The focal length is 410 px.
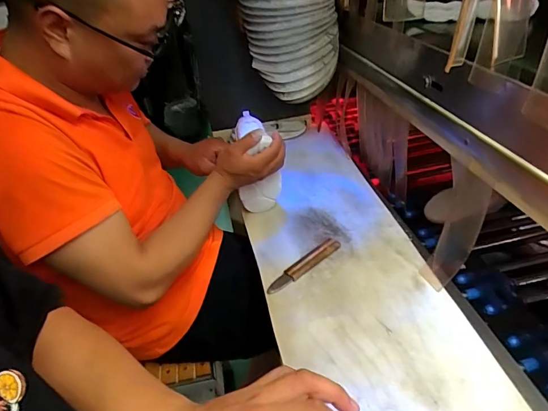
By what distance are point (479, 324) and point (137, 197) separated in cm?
58.7

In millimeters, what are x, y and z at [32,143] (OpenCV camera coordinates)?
(-315, -81, 531)

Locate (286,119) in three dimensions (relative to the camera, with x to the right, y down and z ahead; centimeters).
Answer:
(3.8, -25.8, 121.6)

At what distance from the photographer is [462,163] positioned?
1.985ft

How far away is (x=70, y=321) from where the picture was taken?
1.348ft

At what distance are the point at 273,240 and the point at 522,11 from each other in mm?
574

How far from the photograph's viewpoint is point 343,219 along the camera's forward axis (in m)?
0.829

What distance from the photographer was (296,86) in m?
1.019

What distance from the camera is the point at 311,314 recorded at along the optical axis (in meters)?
0.633

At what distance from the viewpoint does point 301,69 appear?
98.0cm

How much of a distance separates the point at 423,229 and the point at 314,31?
50.3 centimetres

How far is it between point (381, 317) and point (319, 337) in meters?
0.098

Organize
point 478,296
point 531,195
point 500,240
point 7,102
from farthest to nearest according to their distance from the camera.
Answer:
point 500,240
point 478,296
point 7,102
point 531,195

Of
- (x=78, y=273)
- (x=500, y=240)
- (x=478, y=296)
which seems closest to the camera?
(x=78, y=273)

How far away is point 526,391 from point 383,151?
2.040 feet

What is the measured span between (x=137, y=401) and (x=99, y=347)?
84mm

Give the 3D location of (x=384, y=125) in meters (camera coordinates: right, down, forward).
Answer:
(0.262, -0.191, 0.965)

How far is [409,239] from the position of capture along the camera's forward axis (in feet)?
2.504

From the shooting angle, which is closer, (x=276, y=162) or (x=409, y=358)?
(x=409, y=358)

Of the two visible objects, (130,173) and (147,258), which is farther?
(130,173)

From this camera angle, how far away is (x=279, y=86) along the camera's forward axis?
102.6 centimetres

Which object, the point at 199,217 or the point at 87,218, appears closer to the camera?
the point at 87,218

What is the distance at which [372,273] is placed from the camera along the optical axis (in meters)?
0.686
